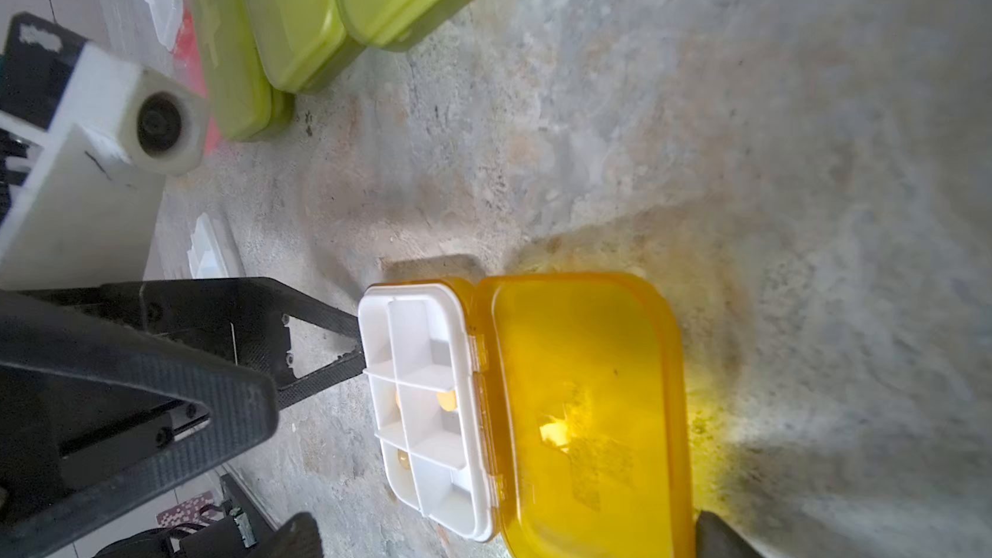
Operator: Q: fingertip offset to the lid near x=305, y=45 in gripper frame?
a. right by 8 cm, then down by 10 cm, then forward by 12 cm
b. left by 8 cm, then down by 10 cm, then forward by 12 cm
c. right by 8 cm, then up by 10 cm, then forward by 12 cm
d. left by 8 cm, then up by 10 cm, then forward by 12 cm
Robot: d. left by 8 cm, then up by 10 cm, then forward by 12 cm
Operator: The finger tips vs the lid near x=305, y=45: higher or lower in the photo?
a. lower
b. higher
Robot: a. lower
